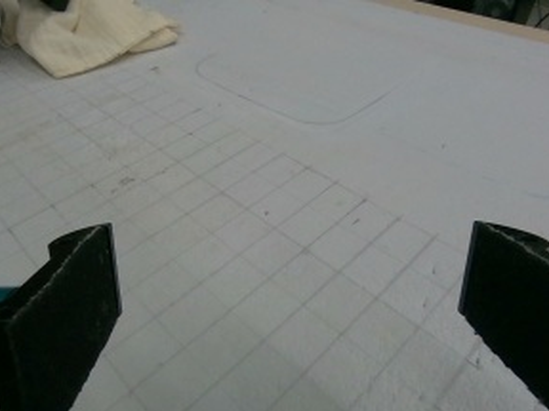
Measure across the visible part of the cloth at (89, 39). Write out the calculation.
Physical size ≈ 16.2 cm
Endpoints: (0, 39), (176, 39)
Apparent size = 176 - 0 = 176 px
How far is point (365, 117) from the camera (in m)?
0.270
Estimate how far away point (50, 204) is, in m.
0.223
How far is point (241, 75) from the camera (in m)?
0.321
